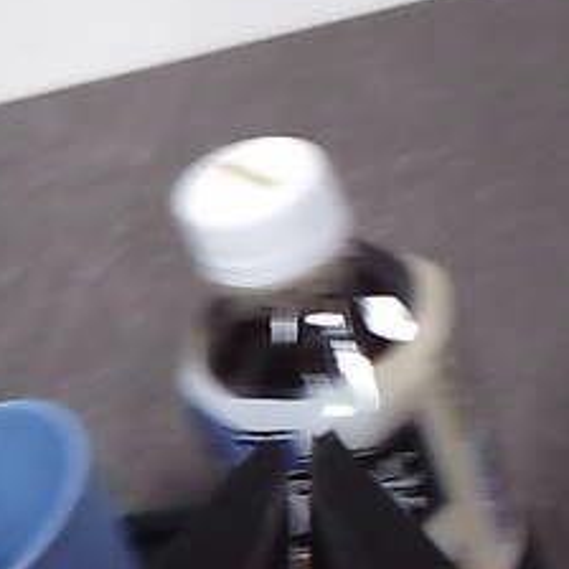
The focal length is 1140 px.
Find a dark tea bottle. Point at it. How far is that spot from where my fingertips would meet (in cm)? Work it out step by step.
Where the fingertips would meet: pixel (301, 477), depth ~ 12.3 cm
Dark tea bottle: pixel (334, 374), depth ~ 22.7 cm
Ahead = object depth - fingertip depth = 22.7 - 12.3 = 10.4 cm
Right of the fingertips ~ 0.7 cm
Down from the fingertips ~ 0.5 cm
Distance = sqrt(ahead**2 + right**2 + down**2) = sqrt(10.4**2 + 0.7**2 + 0.5**2) = 10.4 cm
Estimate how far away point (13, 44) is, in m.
0.820
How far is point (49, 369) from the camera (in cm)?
55.6
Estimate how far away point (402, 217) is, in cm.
57.1
